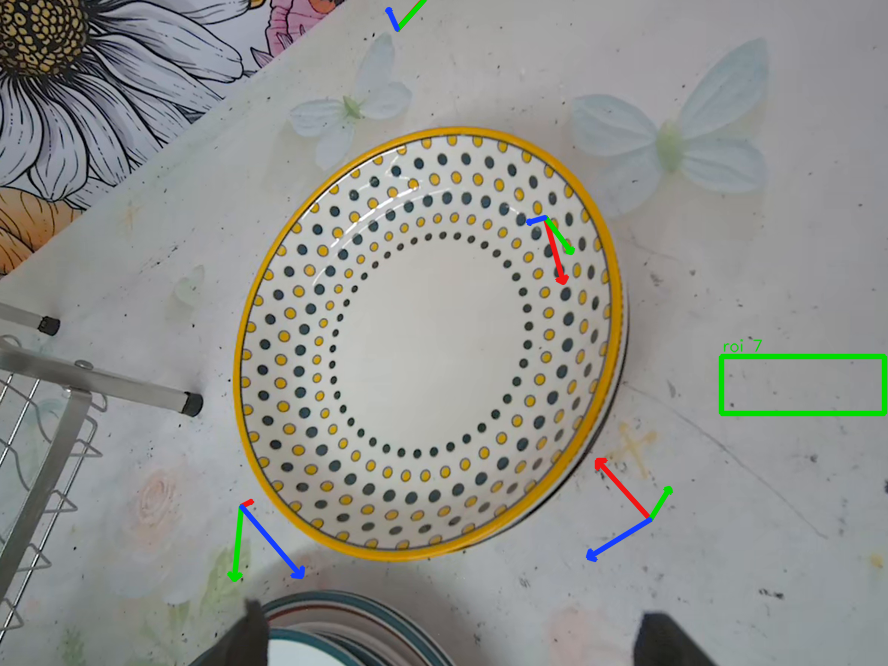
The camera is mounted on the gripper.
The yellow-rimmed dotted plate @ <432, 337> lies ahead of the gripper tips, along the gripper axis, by nineteen centimetres.
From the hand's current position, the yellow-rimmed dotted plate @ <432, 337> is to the left.
